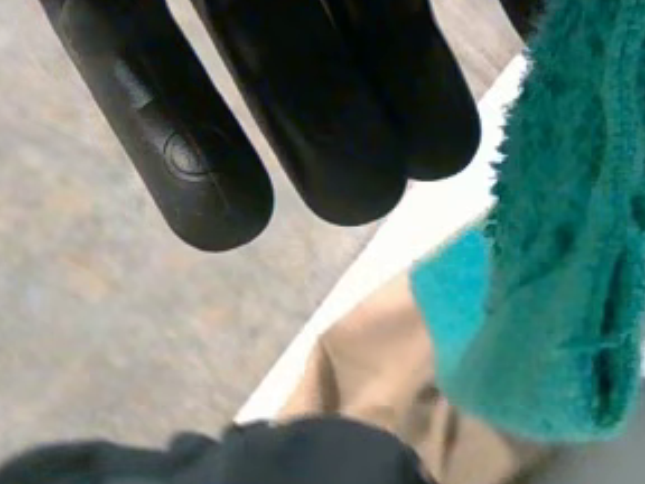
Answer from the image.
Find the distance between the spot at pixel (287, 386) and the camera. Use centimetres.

62.8 cm

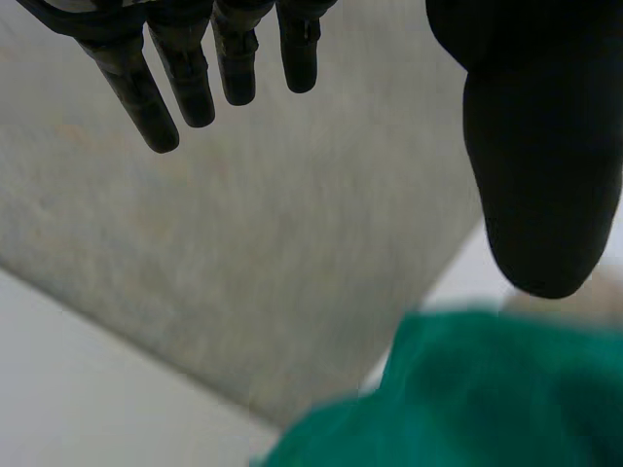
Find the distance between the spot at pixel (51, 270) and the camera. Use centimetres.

55.7 cm

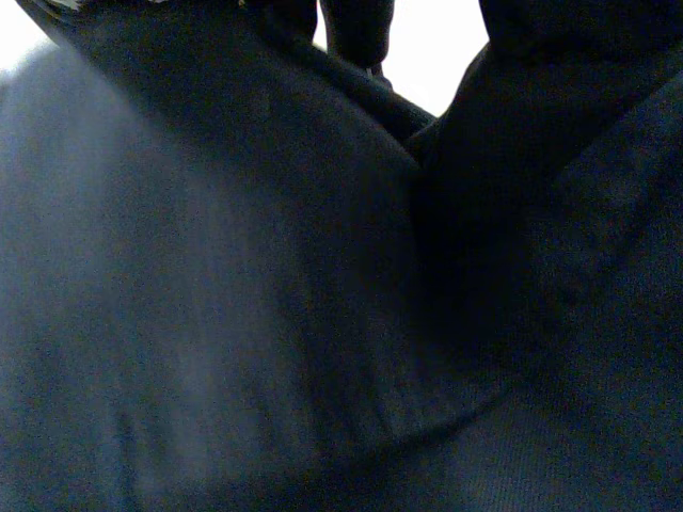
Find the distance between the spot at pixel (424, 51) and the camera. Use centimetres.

48.3 cm

